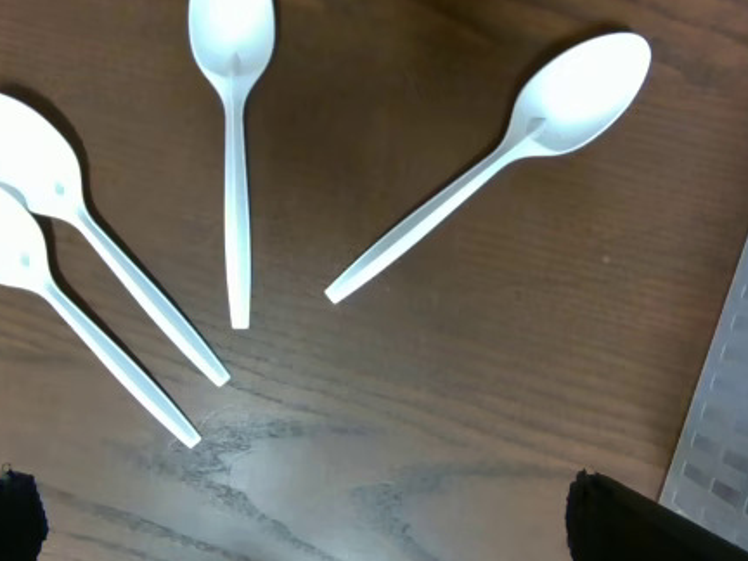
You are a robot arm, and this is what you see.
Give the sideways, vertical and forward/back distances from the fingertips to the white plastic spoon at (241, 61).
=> 2.4 cm left / 6.0 cm up / 19.6 cm forward.
